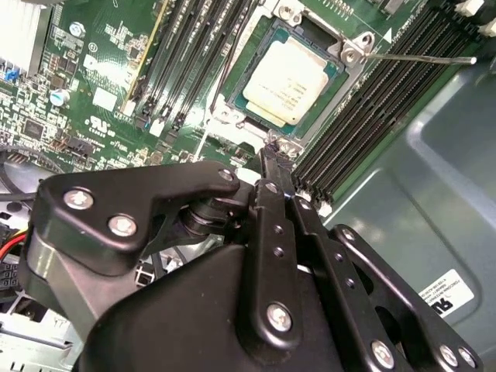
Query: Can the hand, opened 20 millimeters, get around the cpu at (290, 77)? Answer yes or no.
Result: no
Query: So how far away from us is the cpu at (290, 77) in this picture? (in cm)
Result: 18.6 centimeters
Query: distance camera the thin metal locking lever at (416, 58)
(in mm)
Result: 144 millimeters
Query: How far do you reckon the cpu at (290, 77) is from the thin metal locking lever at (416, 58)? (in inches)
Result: 2.7 inches
